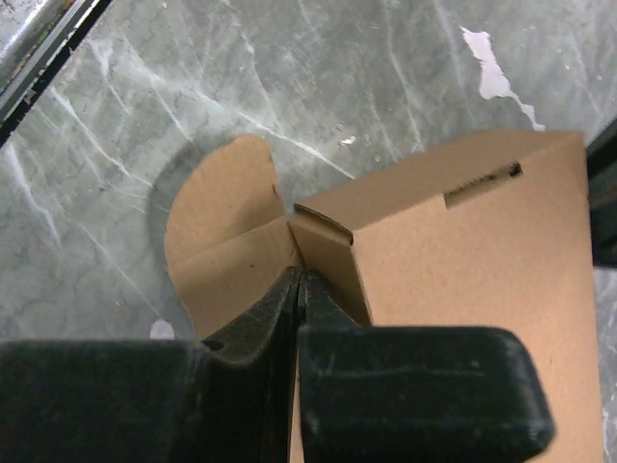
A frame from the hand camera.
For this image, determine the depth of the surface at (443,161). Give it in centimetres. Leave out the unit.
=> 15
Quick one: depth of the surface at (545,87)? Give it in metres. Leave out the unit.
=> 0.18
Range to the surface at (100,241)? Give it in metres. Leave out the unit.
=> 0.13
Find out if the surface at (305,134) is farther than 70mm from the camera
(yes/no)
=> Yes.
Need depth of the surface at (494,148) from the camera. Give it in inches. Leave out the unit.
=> 6
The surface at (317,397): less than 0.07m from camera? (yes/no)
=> Yes.
